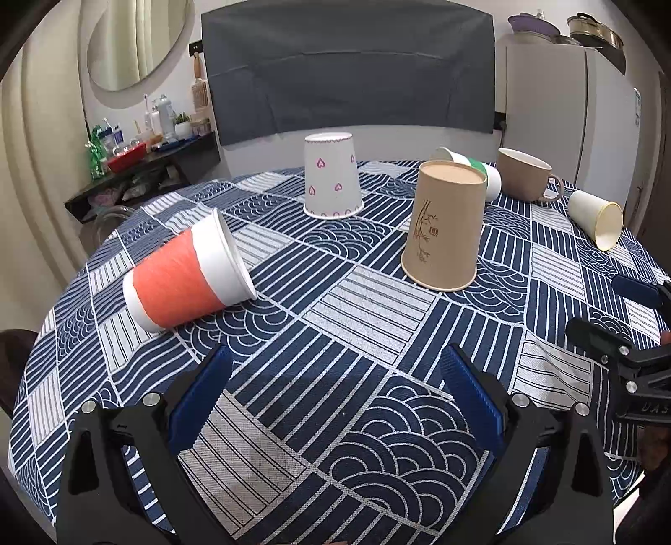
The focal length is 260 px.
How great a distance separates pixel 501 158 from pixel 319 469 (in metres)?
0.442

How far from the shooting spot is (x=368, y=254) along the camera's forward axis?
23.4cm

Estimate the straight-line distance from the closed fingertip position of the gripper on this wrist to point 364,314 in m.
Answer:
0.054

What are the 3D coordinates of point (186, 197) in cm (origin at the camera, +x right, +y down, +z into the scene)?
(-27.6, -14.2, 41.0)

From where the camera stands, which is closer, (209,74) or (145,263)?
(145,263)

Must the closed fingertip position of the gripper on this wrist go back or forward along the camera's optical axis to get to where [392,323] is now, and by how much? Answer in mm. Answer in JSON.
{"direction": "forward", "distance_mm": 41}

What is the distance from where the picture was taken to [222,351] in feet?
0.328

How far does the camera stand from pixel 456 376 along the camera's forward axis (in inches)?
3.64

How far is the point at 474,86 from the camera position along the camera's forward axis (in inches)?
29.37

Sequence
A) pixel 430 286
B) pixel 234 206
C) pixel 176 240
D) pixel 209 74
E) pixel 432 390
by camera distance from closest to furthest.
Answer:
pixel 432 390, pixel 176 240, pixel 430 286, pixel 234 206, pixel 209 74

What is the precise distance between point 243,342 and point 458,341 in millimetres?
146

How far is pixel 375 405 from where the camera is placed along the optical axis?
0.419 feet

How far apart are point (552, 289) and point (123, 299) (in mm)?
426

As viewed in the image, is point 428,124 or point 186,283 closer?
point 186,283

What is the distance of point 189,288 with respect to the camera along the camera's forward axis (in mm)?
148

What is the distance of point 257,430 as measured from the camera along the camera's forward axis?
0.387 feet

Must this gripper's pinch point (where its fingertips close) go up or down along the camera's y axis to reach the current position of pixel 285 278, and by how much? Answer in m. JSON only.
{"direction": "up", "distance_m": 0.030}

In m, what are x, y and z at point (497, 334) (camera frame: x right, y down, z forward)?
(0.115, 0.043, 0.154)

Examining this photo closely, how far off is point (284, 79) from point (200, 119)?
1.163 ft

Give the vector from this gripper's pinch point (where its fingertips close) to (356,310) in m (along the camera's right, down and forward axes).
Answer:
(0.015, -0.008, 0.052)

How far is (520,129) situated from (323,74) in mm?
833

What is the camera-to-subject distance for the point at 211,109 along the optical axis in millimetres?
770

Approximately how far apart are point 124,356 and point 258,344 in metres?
0.124

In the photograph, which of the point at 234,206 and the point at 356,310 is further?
the point at 234,206

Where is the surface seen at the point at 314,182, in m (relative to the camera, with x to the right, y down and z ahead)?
(-0.023, -0.100, 0.272)

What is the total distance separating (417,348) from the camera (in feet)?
0.507

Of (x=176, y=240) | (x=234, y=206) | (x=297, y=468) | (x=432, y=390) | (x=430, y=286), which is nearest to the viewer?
(x=297, y=468)
